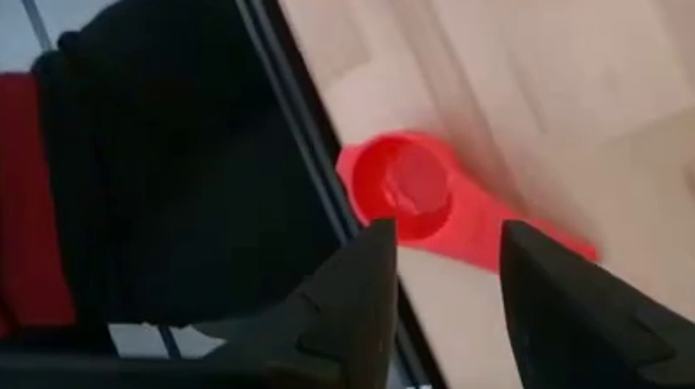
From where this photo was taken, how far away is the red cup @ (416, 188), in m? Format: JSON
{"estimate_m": 0.31}
